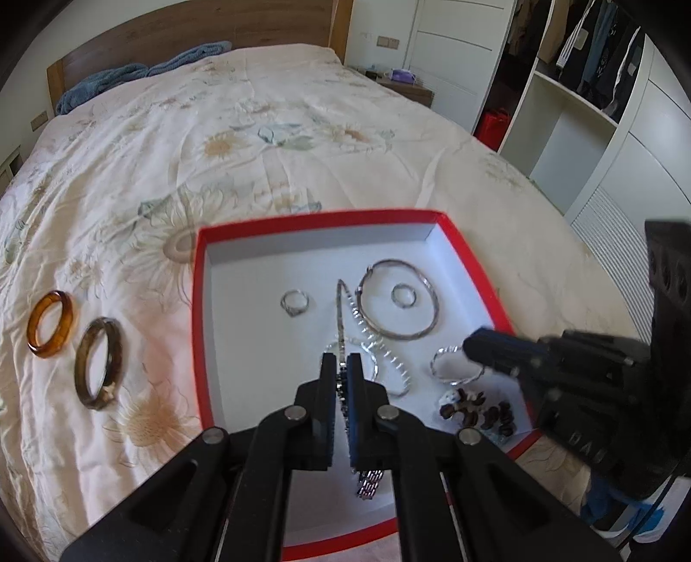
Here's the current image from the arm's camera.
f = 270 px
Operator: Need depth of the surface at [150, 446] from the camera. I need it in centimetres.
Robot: 11.6 centimetres
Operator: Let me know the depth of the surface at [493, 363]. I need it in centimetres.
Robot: 12.6 centimetres
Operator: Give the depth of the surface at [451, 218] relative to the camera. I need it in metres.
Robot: 0.257 metres
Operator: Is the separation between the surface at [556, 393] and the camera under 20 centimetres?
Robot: yes
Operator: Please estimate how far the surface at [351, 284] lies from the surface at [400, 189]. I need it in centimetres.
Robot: 14.1 centimetres
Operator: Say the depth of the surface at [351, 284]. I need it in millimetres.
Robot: 202 millimetres
